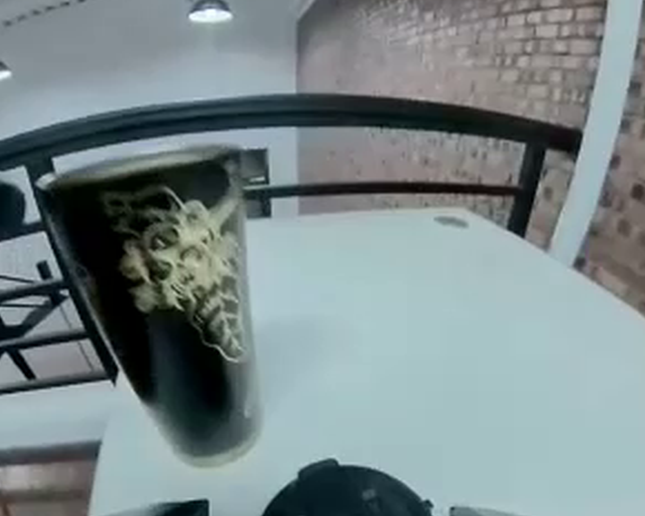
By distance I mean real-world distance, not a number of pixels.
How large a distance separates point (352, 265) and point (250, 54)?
5.586 meters

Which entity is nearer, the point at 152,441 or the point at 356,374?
the point at 152,441

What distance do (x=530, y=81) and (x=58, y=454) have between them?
7.024 ft

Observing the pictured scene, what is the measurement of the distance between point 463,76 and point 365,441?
6.083 feet

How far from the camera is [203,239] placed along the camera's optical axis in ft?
0.440

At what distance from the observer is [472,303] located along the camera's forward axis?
34.9 cm

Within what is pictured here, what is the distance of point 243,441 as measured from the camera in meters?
0.180

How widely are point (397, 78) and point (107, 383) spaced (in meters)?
2.398

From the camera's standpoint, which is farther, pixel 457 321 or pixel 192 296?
pixel 457 321

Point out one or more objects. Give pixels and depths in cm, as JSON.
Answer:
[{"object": "cup", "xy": [170, 312], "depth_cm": 13.4}]

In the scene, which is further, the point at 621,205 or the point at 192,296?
the point at 621,205

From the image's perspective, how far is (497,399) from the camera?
0.724 ft

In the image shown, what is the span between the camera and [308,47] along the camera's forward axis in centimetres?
442.9

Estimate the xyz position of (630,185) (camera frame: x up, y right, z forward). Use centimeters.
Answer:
(27.6, 91.5, 81.6)

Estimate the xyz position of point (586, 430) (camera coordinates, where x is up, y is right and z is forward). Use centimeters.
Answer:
(-11.8, 20.0, 18.5)

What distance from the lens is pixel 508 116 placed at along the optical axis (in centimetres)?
92.4

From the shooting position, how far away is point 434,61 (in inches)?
70.65

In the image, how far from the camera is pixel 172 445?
171mm
